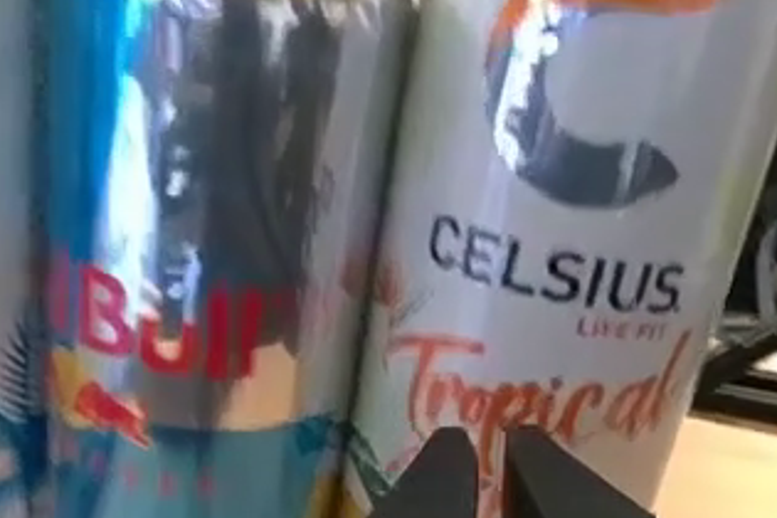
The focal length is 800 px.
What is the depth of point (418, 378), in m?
0.123
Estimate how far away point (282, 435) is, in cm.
12.9
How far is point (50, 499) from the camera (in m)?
0.146
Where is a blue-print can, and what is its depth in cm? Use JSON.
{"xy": [233, 16], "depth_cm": 10.2}
